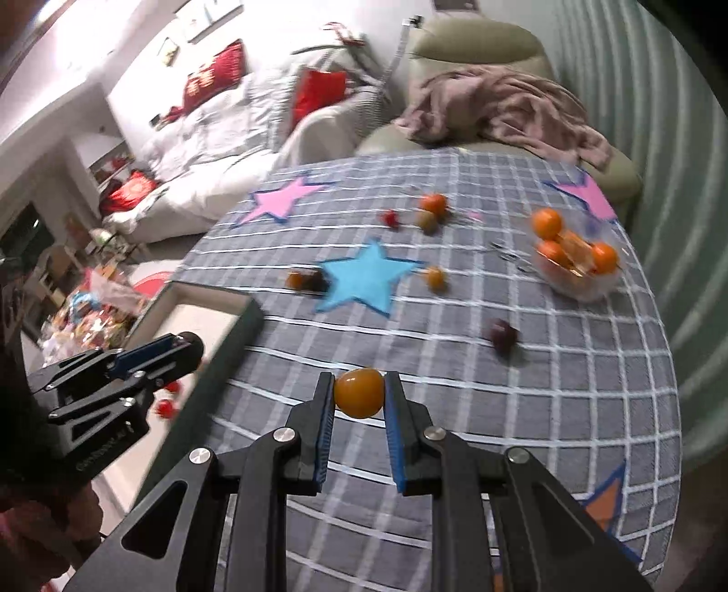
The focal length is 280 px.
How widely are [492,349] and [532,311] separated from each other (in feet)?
0.205

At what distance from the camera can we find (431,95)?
2.244 feet

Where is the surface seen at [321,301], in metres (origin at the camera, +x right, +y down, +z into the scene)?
(-0.040, -0.011, 0.311)

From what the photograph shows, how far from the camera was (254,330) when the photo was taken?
305mm

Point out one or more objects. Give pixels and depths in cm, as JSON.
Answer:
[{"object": "small orange fruit", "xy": [359, 392], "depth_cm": 11.0}]

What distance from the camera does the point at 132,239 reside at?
2.008 metres

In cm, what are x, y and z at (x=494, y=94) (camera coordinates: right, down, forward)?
(43.6, -68.8, 60.5)

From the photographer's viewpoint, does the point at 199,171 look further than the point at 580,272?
Yes

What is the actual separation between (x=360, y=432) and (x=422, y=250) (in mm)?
219

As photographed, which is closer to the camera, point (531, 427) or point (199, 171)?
point (531, 427)

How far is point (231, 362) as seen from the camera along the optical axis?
0.277 m

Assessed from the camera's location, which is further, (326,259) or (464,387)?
(326,259)

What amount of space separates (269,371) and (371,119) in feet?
3.774

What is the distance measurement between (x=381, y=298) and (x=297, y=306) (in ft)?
0.318

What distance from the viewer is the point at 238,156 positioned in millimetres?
1404

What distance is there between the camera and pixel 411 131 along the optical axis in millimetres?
746

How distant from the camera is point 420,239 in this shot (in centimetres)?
33.9

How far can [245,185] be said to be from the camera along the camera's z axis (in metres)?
1.140
